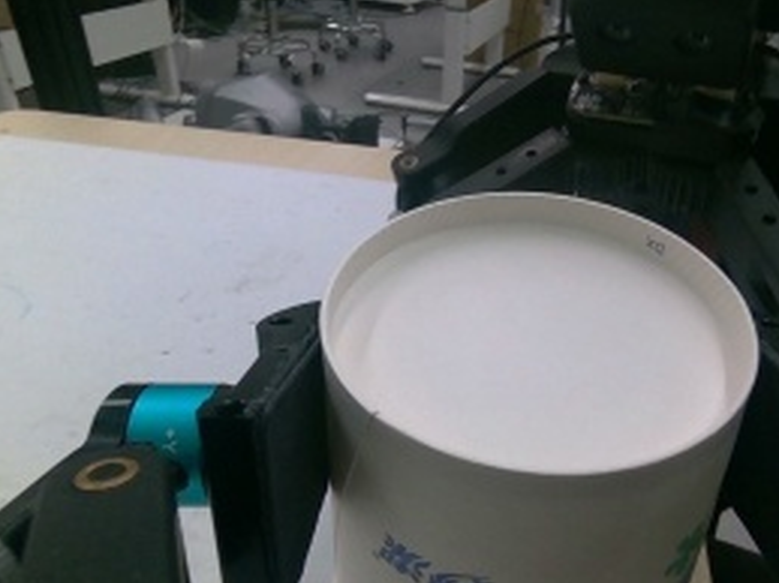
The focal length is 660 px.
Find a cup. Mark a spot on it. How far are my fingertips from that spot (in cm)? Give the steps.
Where the fingertips would meet: pixel (516, 384), depth ≈ 11.4 cm
Cup: pixel (530, 434), depth ≈ 7.9 cm
Forward = object depth − fingertip depth = 7.9 − 11.4 = -3.5 cm
Right of the fingertips ≈ -0.1 cm
Down from the fingertips ≈ 0.4 cm
Total distance = √(forward² + right² + down²) = √((-3.5)² + (-0.1)² + 0.4²) = 3.5 cm
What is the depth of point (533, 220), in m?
0.117
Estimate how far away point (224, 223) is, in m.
0.405
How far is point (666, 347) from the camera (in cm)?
9.0
